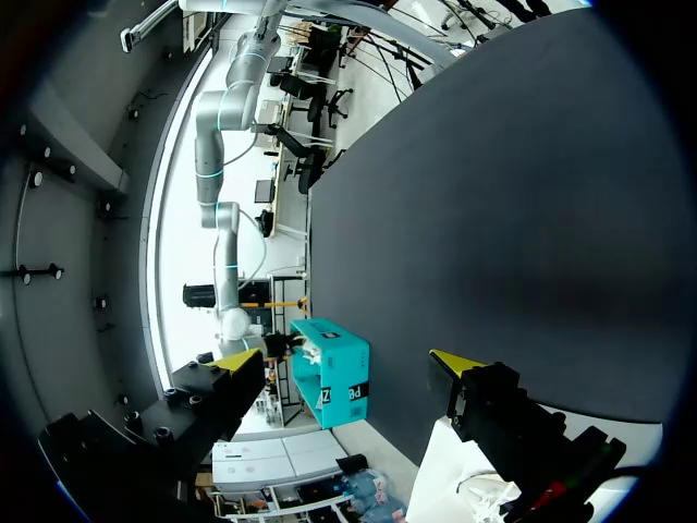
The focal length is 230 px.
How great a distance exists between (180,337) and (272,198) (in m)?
2.526

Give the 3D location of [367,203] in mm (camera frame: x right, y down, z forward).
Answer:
(66, -197, 689)

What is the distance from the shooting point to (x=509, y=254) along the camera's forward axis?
29.4cm

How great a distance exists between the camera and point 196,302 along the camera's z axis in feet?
6.759

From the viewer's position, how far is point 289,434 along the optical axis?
279.5 cm

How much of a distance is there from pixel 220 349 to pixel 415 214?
724 millimetres

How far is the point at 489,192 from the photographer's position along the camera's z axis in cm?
32.0

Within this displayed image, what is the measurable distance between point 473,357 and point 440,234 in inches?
9.70

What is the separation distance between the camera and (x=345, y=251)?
824mm

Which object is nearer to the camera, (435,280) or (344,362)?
(435,280)

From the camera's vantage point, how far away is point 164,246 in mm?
2607

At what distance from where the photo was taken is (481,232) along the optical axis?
0.342 meters

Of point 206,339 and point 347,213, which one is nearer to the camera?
point 347,213

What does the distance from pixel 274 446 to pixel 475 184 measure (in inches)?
144.79

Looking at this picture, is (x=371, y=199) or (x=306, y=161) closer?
(x=371, y=199)

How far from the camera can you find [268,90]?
10.280 feet

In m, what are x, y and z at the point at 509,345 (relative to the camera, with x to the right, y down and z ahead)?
(0.258, 0.125, 0.282)

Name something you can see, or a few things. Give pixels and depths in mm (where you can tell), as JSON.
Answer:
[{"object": "white box", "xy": [445, 481]}, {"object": "teal shoebox", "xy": [332, 376], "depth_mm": 607}]
